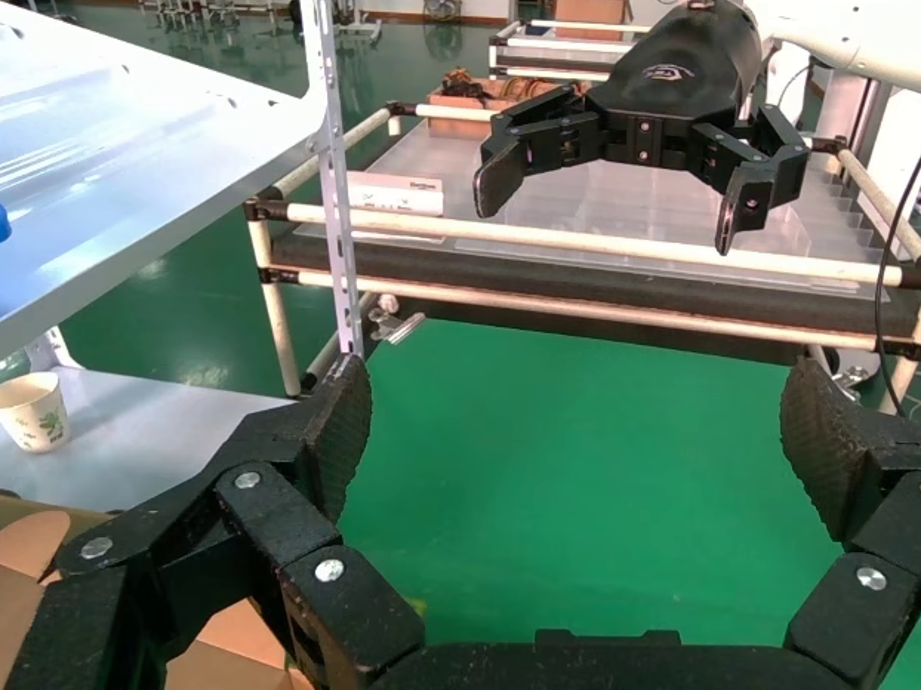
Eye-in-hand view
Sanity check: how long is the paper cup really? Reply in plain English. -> The longest visible dimension of the paper cup is 3.8 inches.
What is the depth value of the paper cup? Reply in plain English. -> The depth at the paper cup is 30.1 inches.
